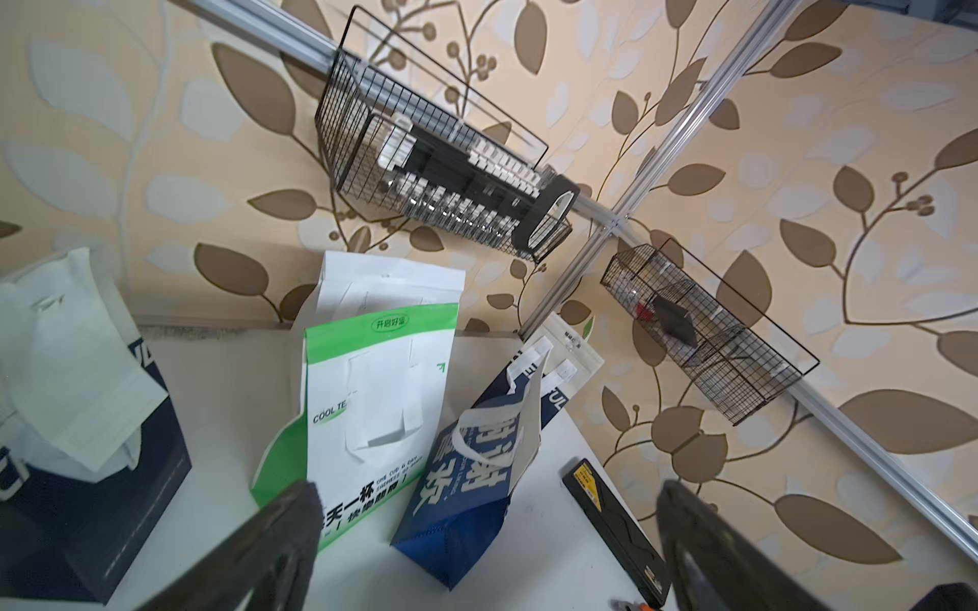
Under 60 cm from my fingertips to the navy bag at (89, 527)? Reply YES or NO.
YES
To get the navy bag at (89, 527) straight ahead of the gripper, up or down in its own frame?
down
